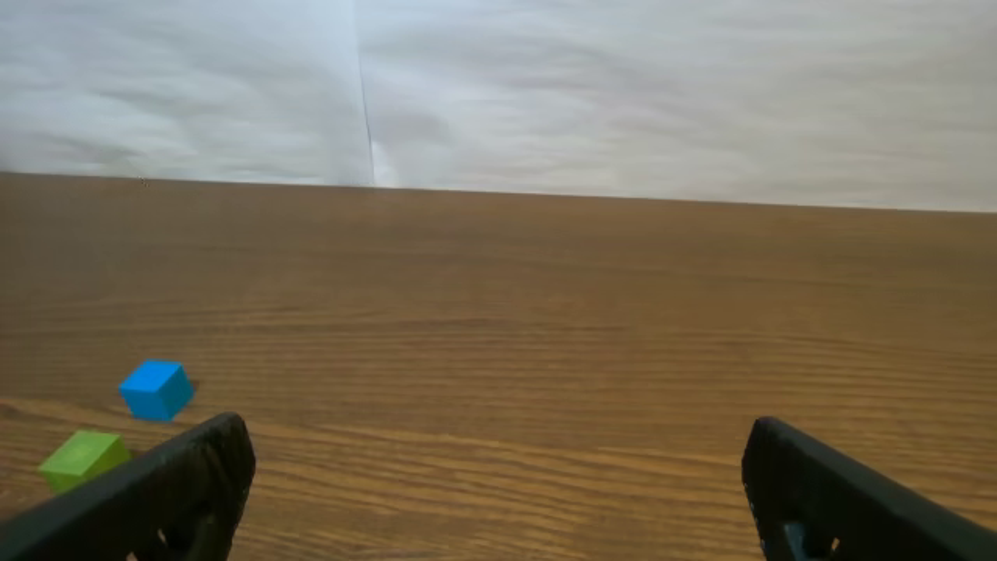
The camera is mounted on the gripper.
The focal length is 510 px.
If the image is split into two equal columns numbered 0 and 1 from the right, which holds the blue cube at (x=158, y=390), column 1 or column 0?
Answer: Column 1
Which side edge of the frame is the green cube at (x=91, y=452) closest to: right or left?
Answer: Left
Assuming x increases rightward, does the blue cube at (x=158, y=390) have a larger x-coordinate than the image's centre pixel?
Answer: No
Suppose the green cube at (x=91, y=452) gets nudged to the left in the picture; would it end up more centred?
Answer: No
